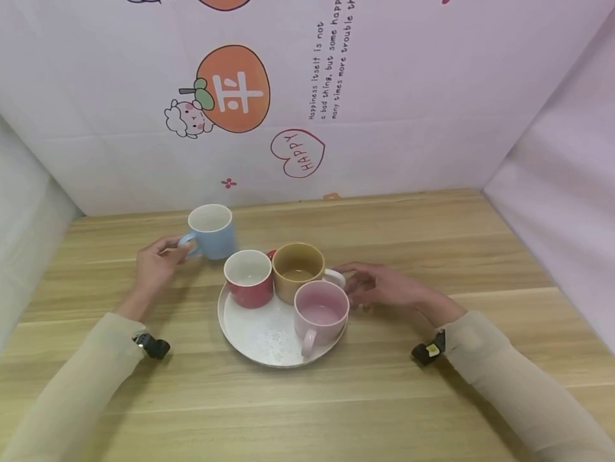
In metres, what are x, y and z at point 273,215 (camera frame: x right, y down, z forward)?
(-0.080, -0.041, 0.716)

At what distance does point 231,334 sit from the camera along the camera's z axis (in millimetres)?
499

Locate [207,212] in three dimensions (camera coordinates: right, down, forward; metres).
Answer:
(-0.181, -0.038, 0.534)

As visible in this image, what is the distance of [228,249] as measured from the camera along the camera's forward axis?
592 mm

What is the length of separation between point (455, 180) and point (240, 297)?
1.949 feet

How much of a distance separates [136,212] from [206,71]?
0.443 metres

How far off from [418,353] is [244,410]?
278 mm

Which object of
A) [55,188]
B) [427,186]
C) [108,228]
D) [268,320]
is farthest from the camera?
[427,186]

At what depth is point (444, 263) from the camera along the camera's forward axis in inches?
25.73

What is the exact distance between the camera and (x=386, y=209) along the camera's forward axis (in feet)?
2.463

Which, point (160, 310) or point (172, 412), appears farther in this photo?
point (160, 310)

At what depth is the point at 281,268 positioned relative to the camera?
543 millimetres

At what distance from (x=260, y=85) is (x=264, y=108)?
0.044 meters

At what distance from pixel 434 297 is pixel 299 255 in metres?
0.209

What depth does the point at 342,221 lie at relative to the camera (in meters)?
0.709

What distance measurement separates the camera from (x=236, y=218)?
70.0 cm

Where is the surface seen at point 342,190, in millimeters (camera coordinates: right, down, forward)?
(83, -109, 764)

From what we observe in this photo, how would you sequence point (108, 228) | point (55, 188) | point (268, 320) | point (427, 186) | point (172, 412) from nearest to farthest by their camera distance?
point (172, 412) < point (268, 320) < point (55, 188) < point (108, 228) < point (427, 186)

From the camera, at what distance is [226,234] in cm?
57.0

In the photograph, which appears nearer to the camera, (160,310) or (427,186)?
(160,310)

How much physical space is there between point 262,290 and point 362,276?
7.16 inches

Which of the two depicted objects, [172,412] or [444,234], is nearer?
[172,412]

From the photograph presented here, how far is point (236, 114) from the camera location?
0.544 meters
